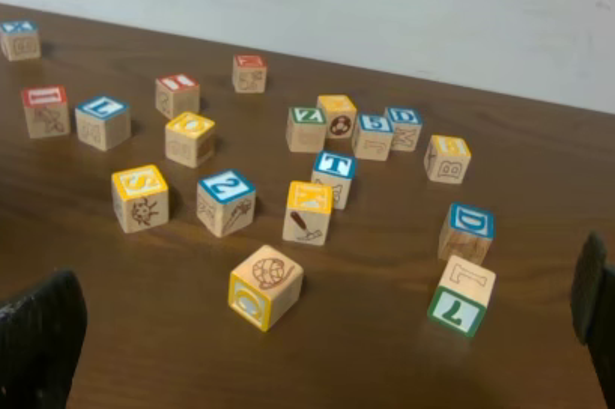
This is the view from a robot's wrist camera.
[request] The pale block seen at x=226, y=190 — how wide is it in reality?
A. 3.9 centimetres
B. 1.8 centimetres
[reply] A
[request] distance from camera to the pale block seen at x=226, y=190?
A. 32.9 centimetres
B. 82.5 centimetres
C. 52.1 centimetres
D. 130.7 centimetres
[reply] A
